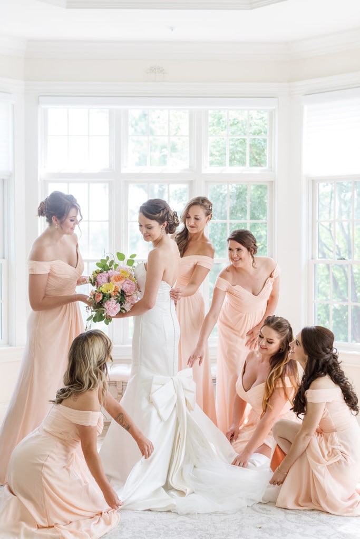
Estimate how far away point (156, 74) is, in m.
5.410
